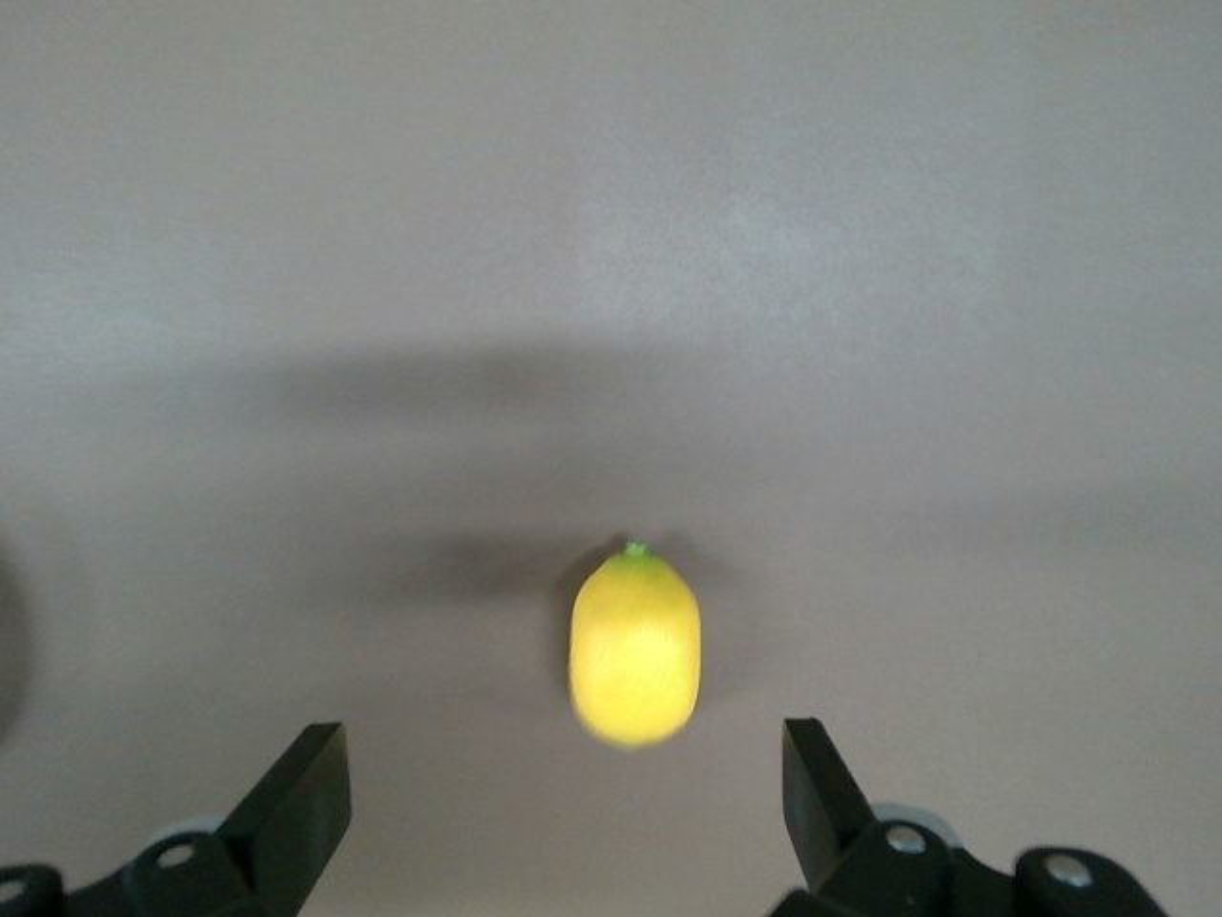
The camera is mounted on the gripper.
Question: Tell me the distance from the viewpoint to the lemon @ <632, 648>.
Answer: Approximately 31.1 cm.

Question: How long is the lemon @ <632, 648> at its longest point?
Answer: 9.2 cm.

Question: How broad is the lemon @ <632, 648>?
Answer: roughly 5.9 cm

